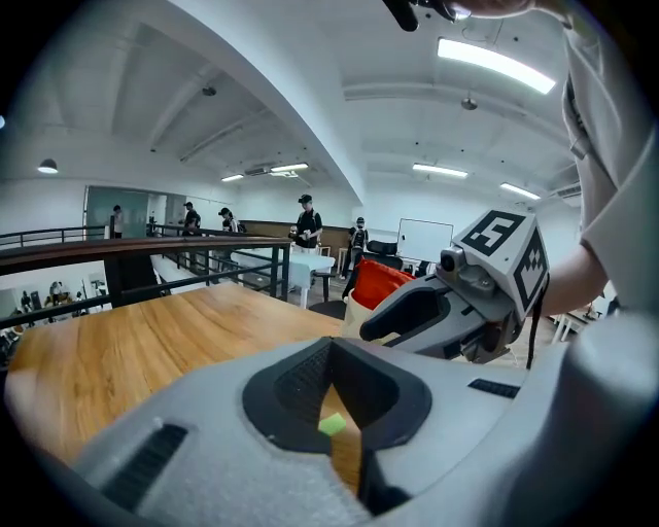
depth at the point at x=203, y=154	3.59 m
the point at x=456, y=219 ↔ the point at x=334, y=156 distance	4.14 m
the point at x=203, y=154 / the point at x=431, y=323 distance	6.39 m
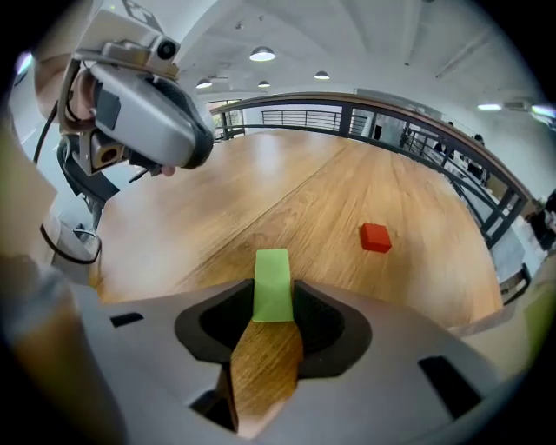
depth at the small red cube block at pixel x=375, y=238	0.13 m
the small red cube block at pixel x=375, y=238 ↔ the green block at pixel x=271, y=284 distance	0.12 m
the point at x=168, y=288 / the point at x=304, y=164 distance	0.35 m
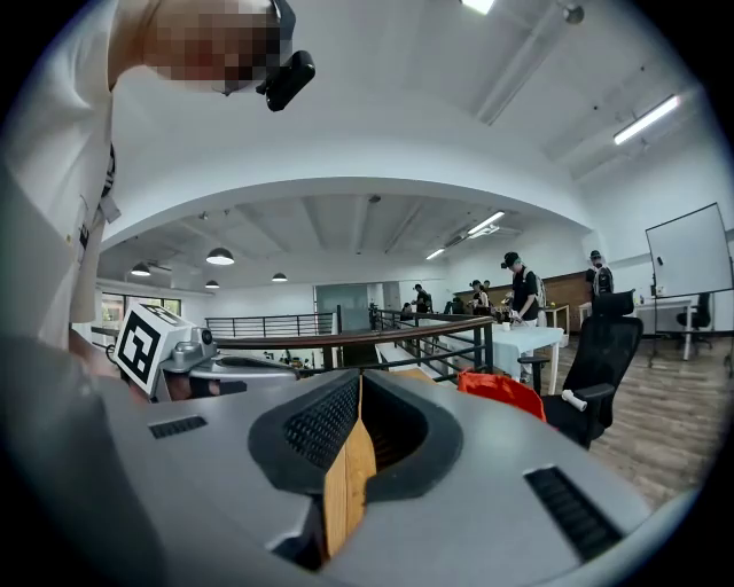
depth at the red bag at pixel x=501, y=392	0.28 m
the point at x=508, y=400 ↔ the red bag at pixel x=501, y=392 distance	0.02 m
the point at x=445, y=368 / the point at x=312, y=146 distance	3.04 m
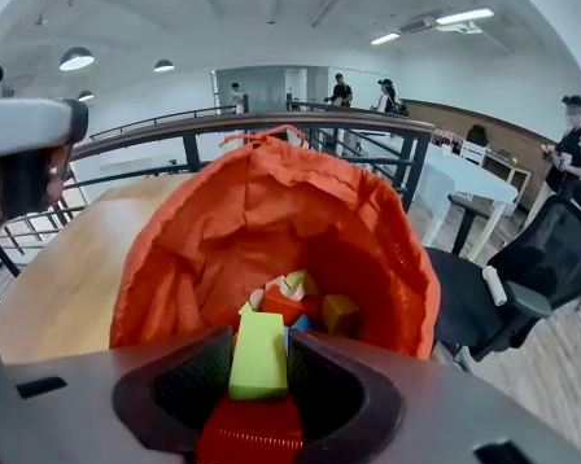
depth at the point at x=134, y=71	3.71 m
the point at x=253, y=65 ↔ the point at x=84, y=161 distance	6.86 m
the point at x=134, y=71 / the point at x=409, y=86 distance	8.13 m
